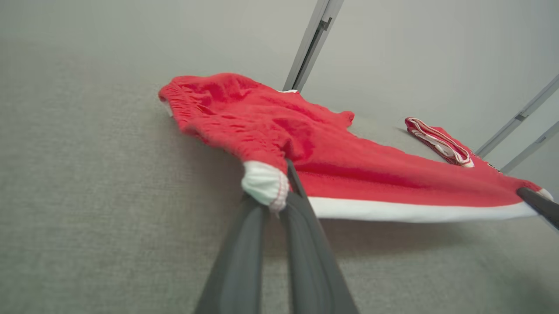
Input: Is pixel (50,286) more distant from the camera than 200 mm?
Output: no
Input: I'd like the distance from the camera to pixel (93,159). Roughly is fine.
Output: 160 mm
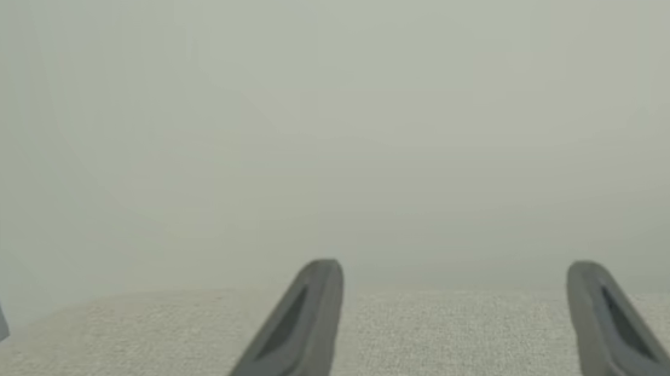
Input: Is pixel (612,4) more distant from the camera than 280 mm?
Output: yes
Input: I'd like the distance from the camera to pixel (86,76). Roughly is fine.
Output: 778 mm
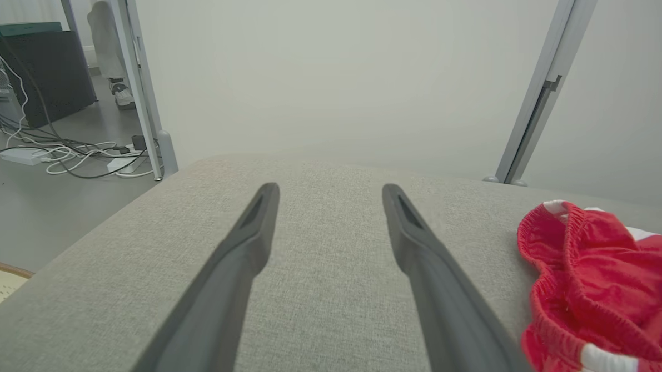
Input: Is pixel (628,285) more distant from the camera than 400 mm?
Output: no
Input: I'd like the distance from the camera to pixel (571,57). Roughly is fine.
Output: 533 mm
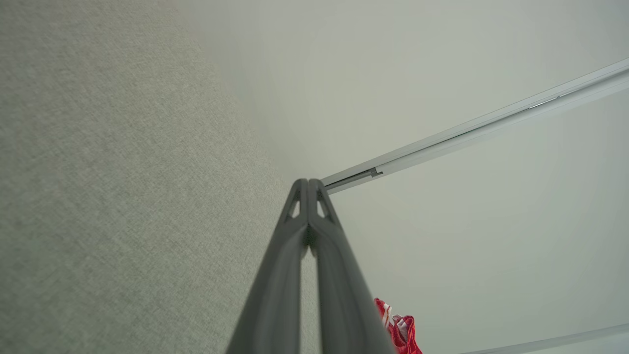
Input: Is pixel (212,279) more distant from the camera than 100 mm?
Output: yes
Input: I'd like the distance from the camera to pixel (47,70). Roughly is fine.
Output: 146 mm
